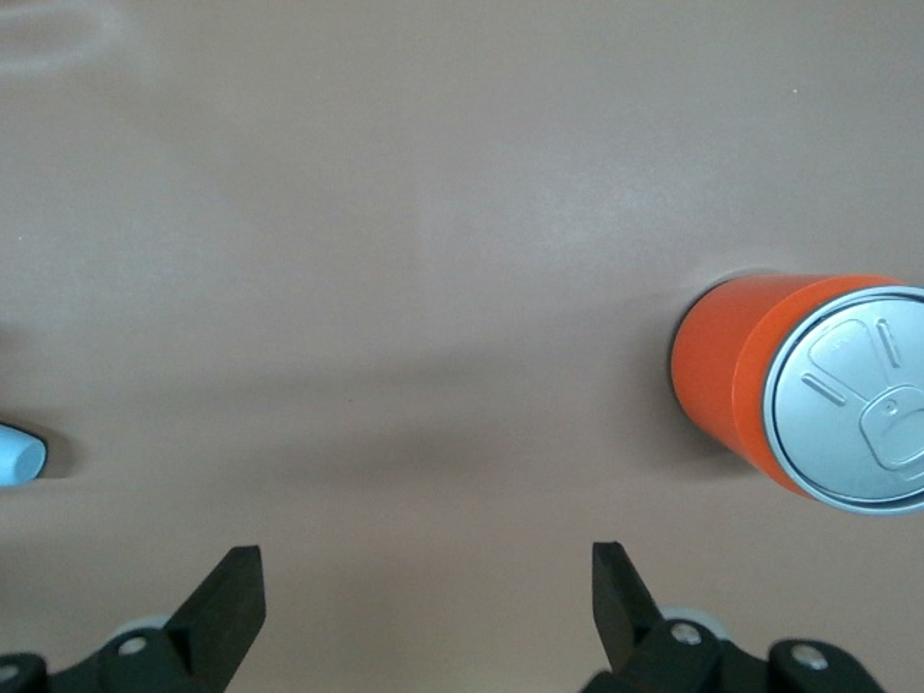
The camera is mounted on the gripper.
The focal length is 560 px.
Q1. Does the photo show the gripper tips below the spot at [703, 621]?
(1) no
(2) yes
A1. 1

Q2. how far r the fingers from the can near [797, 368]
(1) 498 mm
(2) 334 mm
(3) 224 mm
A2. 2

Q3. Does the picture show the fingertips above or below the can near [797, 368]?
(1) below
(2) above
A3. 1

